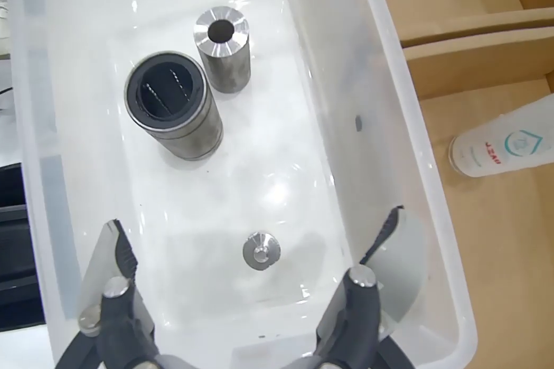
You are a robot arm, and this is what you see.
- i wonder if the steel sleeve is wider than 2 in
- No.
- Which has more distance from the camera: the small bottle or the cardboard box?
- The cardboard box.
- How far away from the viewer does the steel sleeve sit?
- 6.5 in.
